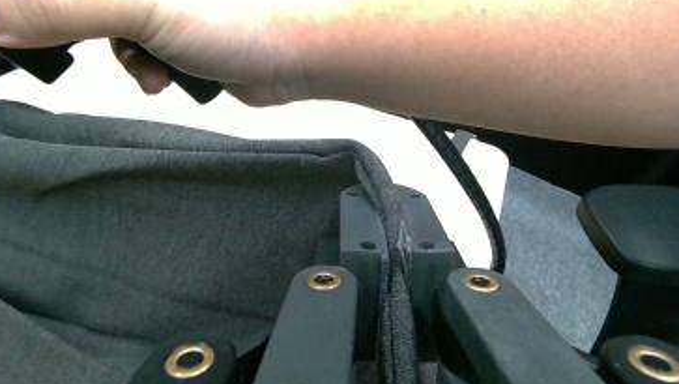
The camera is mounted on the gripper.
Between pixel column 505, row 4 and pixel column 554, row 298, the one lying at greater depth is pixel column 554, row 298.
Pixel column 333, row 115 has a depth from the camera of 19.4 inches.
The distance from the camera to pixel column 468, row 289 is 2.8 inches.
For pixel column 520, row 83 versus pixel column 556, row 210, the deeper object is pixel column 556, row 210.
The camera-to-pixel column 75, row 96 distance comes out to 18.8 inches.
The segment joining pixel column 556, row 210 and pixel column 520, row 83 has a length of 51.7 inches.
